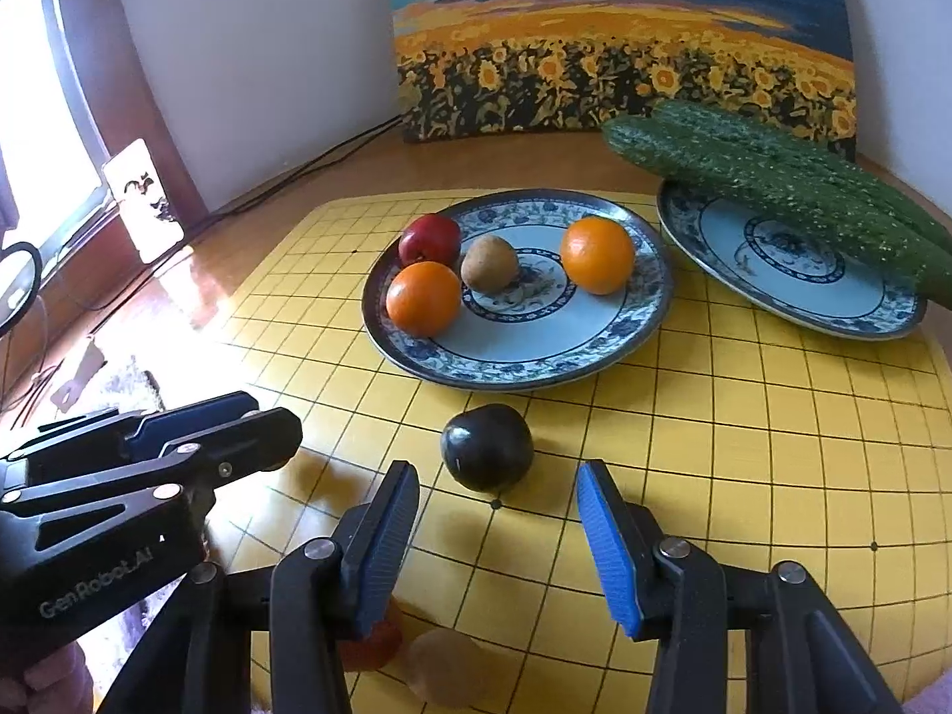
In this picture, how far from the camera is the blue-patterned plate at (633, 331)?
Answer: 15.6 cm
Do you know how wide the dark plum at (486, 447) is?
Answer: 2.8 cm
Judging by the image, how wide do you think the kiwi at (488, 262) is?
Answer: 2.7 cm
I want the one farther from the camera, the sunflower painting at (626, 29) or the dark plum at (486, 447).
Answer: The sunflower painting
